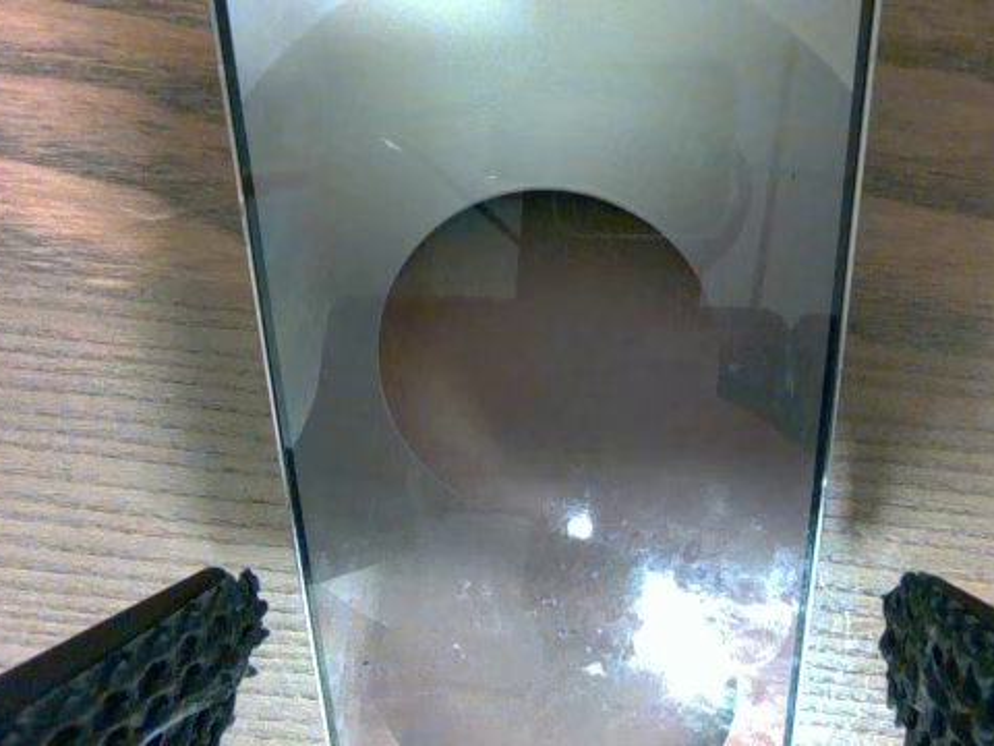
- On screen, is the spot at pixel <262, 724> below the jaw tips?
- yes
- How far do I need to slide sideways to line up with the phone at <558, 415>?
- left: 0.1 cm
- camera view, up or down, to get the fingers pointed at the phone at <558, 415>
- up
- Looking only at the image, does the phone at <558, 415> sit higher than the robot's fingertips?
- yes
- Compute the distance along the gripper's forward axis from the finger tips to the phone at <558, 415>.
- around 1.2 cm
